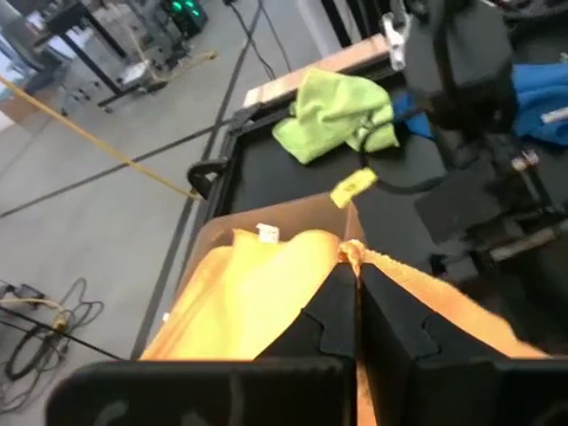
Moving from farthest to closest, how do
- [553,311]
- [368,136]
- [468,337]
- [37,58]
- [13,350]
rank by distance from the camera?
[37,58], [13,350], [368,136], [553,311], [468,337]

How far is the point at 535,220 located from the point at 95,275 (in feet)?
8.34

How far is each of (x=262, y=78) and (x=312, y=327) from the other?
311.0cm

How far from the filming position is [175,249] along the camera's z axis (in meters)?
2.15

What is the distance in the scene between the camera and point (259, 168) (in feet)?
1.96

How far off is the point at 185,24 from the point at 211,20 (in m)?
0.41

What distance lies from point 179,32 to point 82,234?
2.83 metres

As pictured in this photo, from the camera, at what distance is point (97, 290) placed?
2275mm

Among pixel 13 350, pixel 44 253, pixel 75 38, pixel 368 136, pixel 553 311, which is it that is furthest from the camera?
pixel 75 38

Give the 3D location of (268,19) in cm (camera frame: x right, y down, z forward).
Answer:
(-14.8, -189.3, 378.3)

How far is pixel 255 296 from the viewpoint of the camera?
0.38 m

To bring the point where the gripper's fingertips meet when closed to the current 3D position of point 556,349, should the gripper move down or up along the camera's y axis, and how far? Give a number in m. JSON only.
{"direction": "down", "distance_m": 0.074}

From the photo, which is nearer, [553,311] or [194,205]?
[553,311]

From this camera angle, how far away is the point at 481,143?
0.836 ft

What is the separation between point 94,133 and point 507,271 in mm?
4519

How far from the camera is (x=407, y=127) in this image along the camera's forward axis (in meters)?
0.48

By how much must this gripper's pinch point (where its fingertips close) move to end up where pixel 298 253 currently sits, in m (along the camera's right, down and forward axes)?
(-0.006, 0.019, 0.264)

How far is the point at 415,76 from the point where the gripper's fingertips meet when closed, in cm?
17.0

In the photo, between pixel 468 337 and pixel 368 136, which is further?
pixel 368 136

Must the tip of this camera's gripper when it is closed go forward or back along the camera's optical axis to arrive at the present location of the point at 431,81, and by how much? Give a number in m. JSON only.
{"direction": "forward", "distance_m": 0.114}

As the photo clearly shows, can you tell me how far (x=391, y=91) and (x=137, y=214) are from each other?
2350 millimetres

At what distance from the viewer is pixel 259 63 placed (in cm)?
320.8

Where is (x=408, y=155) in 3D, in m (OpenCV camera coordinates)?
(0.151, -0.069, 0.450)

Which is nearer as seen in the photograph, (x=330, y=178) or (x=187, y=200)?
(x=330, y=178)

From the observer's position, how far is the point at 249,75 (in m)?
3.16

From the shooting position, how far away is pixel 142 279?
2.13 metres

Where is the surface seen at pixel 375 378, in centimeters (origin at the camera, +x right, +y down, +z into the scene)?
(2.0, 3.6, 8.2)
